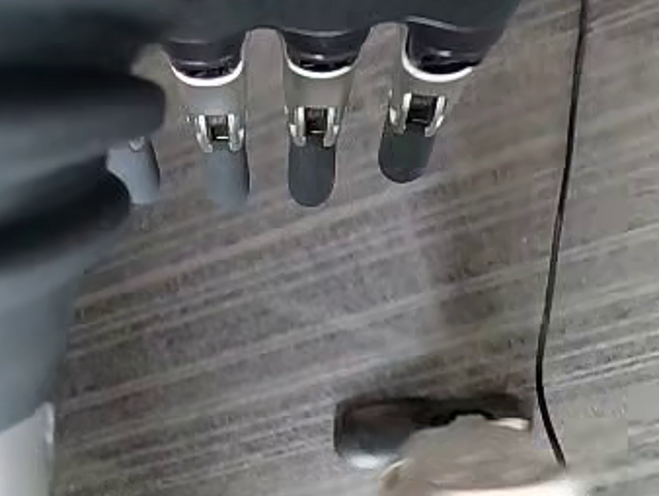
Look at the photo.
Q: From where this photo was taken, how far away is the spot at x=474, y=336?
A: 60.5 cm
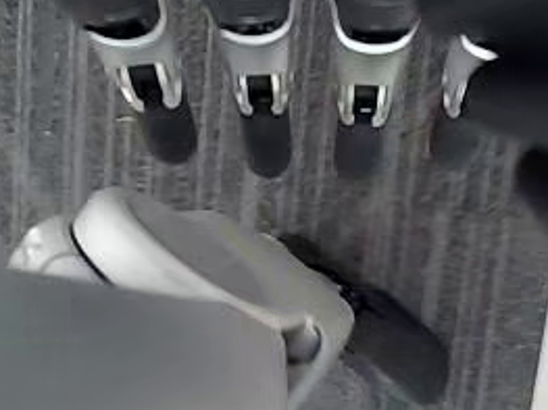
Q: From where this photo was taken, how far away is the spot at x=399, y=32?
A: 15.5 cm
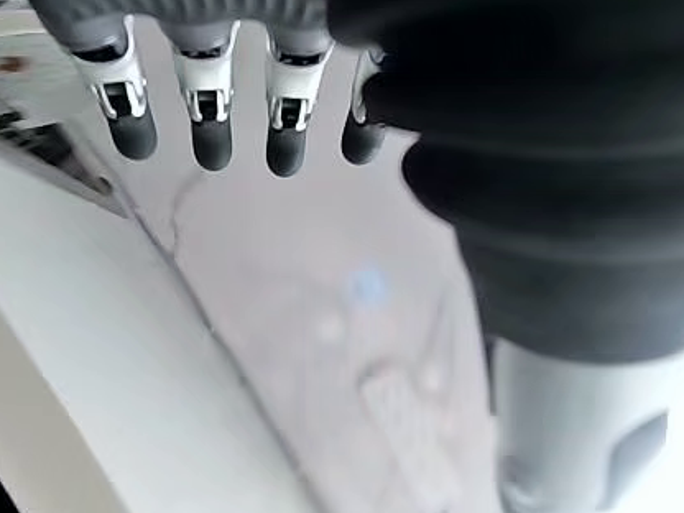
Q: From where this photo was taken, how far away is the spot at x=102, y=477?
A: 23.8 cm
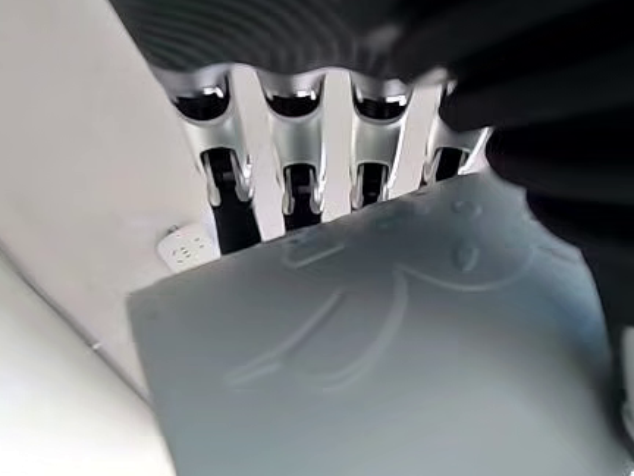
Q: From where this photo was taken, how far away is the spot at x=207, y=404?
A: 8.8 cm
